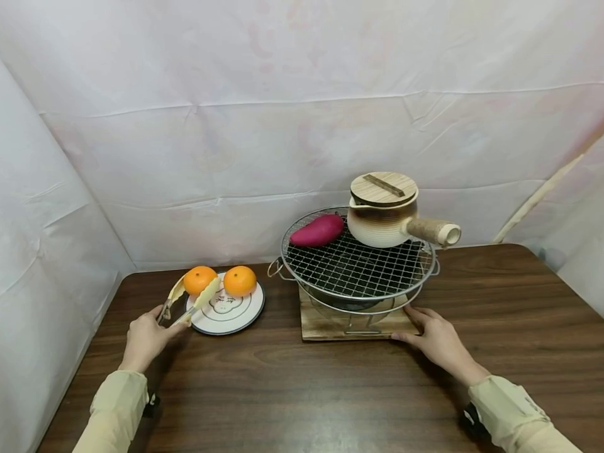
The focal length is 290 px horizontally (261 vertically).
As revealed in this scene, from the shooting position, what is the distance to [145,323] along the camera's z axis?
481 millimetres

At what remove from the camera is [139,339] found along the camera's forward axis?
45.9 cm

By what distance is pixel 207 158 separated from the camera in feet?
1.67

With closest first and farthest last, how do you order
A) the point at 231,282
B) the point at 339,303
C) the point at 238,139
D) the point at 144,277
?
the point at 238,139 → the point at 339,303 → the point at 231,282 → the point at 144,277

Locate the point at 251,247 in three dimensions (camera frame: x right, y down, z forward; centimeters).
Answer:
(-12.1, 5.7, 69.3)

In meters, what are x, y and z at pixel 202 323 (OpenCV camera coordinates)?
(-0.207, 0.224, 0.590)

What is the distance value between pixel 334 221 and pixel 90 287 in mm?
519

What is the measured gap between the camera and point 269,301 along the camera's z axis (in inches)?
25.81

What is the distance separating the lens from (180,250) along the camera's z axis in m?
0.68

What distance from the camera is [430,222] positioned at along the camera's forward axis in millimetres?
448

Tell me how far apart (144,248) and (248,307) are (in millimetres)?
302

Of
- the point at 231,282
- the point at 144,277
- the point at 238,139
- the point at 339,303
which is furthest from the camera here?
the point at 144,277

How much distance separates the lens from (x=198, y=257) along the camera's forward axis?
0.70 m

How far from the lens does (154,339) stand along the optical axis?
1.531 ft

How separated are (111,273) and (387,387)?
64.2 cm

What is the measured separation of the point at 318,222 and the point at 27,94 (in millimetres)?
504

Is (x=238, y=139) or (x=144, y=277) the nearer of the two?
(x=238, y=139)

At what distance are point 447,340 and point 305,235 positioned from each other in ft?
0.93

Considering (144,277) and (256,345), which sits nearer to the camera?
(256,345)

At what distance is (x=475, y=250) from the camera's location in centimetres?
75.9

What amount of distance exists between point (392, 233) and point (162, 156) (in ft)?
1.38

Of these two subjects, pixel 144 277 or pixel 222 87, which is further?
pixel 144 277

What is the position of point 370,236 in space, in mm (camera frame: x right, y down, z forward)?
(113, 19, 514)
